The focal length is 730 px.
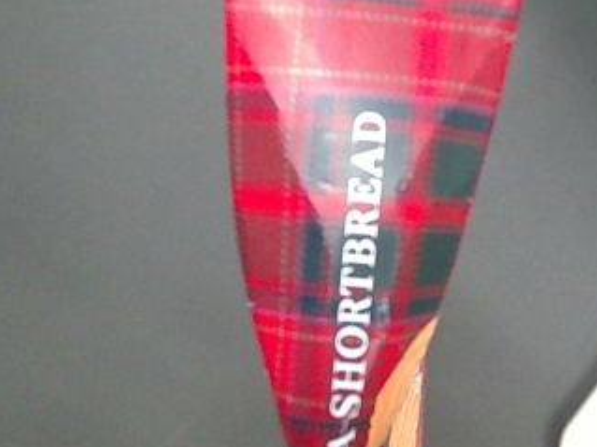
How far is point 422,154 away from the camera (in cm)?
10.3

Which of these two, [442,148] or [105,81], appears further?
[105,81]

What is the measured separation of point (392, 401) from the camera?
0.11 m

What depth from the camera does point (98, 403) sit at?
570 mm

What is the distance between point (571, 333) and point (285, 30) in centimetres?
47.6

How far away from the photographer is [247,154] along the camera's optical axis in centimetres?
10.8

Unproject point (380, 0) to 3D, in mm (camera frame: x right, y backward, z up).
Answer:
(12, -101, 31)

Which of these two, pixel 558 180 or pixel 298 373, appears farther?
pixel 558 180

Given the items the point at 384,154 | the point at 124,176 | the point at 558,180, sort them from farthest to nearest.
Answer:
the point at 124,176 > the point at 558,180 > the point at 384,154

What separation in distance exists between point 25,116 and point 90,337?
0.550 ft

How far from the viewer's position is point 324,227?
0.344ft

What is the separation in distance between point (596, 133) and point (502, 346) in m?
0.17

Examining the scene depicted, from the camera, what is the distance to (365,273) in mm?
105

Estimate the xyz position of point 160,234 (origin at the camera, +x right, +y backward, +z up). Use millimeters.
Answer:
(-99, -549, -9)

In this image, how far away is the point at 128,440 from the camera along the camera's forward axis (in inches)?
22.45

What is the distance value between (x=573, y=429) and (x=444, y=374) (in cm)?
10.7

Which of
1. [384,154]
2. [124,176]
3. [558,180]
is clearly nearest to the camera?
[384,154]

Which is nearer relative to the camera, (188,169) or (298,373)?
(298,373)

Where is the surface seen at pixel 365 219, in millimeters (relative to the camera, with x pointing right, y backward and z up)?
(10, -104, 0)

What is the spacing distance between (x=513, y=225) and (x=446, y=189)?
0.43m

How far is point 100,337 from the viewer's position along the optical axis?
563 millimetres

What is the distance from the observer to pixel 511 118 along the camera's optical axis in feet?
1.67

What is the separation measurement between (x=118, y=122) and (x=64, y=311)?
5.78 inches
